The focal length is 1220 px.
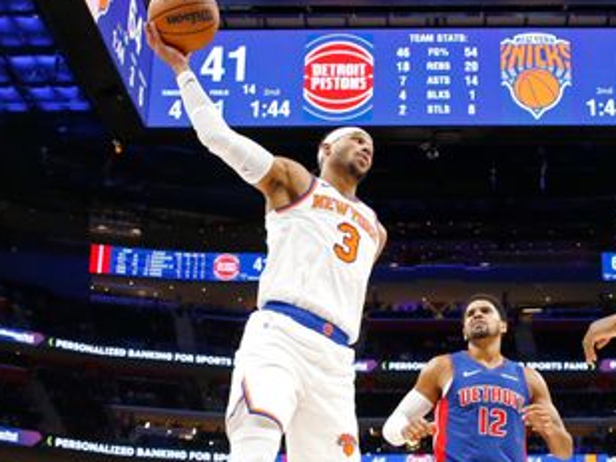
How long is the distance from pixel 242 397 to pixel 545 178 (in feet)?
104

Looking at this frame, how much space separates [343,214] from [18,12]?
62.2 feet

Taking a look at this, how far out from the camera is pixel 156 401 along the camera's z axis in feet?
130

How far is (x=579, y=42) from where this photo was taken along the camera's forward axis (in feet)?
61.6

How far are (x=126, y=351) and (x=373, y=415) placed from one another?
7.78m

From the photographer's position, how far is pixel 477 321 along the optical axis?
621cm

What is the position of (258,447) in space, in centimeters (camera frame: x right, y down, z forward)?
(-20, 87, 498)

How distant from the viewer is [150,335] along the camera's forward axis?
130ft

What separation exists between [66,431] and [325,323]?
104ft

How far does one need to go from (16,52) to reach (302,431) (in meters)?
21.5

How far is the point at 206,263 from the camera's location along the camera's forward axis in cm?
3669

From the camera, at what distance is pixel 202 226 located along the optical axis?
38.3m

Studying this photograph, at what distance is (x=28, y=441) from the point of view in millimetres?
34235

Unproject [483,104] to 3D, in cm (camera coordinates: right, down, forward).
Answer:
(265, -192, 1838)

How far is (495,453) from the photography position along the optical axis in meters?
5.99

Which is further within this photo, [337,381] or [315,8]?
[315,8]

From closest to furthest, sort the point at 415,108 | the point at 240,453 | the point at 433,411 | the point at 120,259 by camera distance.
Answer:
the point at 240,453
the point at 433,411
the point at 415,108
the point at 120,259

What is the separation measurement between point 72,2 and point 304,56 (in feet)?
11.5

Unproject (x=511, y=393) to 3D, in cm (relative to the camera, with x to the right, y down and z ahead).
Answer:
(104, 83, 616)

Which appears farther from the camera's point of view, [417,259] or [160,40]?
[417,259]

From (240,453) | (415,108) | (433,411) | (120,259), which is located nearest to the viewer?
(240,453)

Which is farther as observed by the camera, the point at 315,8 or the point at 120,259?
the point at 120,259

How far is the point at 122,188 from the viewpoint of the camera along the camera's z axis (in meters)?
37.1
